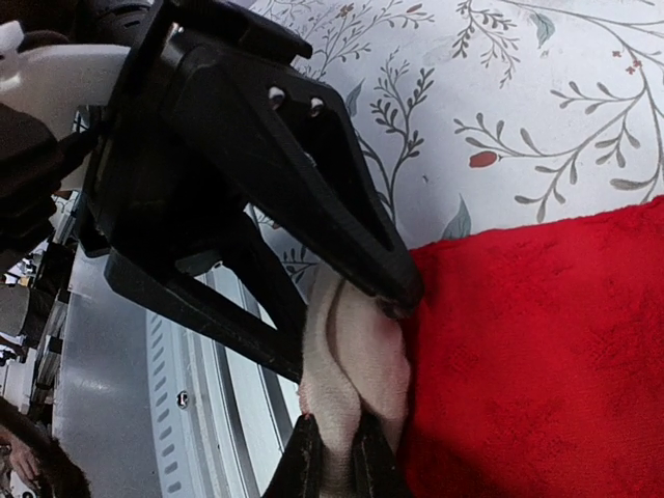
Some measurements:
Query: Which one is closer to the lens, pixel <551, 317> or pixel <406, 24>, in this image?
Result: Pixel <551, 317>
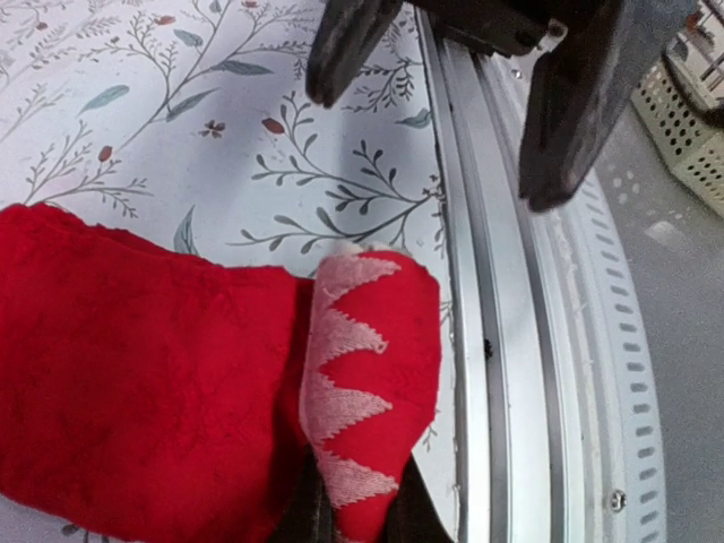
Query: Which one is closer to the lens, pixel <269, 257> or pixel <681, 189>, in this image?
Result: Pixel <269, 257>
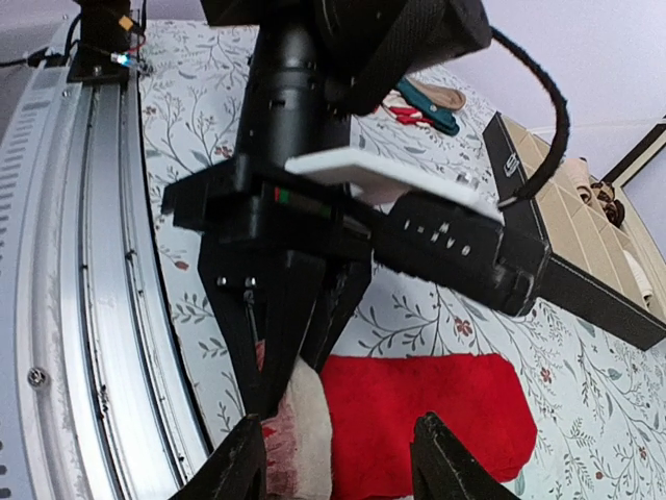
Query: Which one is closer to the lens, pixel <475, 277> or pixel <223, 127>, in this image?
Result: Pixel <475, 277>
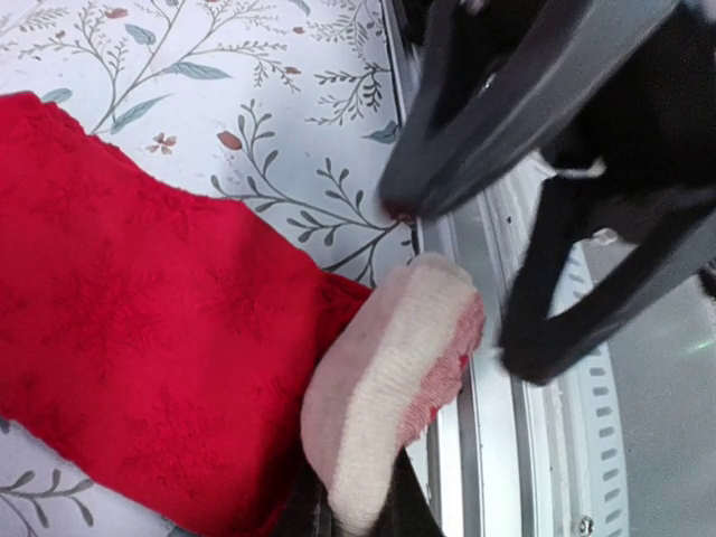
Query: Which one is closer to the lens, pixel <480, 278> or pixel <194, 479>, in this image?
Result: Pixel <194, 479>
